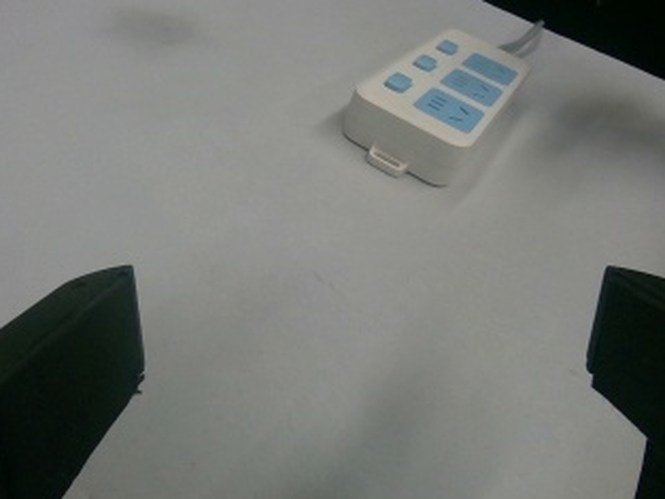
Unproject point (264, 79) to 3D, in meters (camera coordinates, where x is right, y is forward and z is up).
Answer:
(-0.043, 0.291, 0.108)

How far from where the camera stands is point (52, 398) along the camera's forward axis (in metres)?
0.06

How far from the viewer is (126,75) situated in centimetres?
25.8

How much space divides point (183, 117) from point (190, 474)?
180mm

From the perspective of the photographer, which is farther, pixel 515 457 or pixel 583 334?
pixel 583 334

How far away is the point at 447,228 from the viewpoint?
9.22 inches

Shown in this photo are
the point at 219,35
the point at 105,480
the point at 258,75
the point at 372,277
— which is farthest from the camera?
the point at 219,35

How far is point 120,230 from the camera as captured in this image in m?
0.18

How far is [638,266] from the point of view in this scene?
0.25 meters

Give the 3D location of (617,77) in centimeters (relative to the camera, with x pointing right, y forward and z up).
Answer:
(27.8, 45.4, 16.8)

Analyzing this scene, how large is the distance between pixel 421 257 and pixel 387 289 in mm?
28

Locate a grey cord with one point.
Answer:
(525, 39)

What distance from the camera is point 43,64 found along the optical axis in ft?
0.81

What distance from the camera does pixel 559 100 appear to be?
381 millimetres

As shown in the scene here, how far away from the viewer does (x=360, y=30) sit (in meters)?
0.38

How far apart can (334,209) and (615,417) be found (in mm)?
144

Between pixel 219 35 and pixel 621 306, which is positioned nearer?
pixel 621 306

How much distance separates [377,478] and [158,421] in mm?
69

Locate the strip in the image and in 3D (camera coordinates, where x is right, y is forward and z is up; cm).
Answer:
(436,100), at (5.9, 26.2, 8.4)
